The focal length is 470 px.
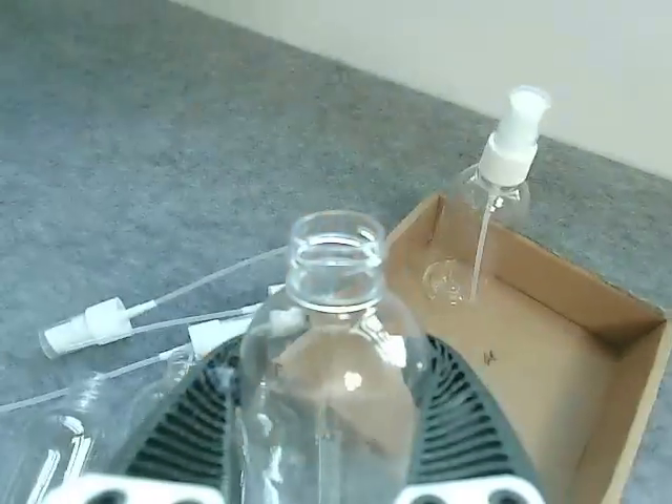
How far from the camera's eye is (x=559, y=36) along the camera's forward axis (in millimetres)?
368

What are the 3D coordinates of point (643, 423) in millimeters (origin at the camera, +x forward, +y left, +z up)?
(217, -135, -78)

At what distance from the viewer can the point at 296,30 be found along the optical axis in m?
0.469

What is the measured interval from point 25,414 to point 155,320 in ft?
0.248

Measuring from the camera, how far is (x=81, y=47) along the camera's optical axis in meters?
0.443

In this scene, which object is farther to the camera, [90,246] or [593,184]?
[593,184]

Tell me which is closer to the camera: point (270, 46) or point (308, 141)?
point (308, 141)

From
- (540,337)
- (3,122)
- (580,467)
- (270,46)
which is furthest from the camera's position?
(270,46)

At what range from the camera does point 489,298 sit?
0.301 m

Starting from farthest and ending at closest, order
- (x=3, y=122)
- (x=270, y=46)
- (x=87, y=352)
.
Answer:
(x=270, y=46)
(x=3, y=122)
(x=87, y=352)

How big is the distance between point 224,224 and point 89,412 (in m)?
0.138

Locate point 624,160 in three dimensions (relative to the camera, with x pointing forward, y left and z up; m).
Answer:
(0.406, -0.236, 0.079)

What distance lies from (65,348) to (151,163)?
158 mm

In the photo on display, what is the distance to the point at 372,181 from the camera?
1.191 feet

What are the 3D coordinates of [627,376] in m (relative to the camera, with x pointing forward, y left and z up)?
(0.257, -0.151, -0.067)

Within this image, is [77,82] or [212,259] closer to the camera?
[212,259]

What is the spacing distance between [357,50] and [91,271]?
0.308 m

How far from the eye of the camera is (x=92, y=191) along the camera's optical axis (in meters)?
0.333

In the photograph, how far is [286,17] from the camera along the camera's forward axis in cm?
46.5

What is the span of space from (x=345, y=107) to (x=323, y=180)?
3.77 inches

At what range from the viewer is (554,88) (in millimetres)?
394

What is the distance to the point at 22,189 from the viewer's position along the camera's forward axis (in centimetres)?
32.9

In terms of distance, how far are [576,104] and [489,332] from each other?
227 millimetres
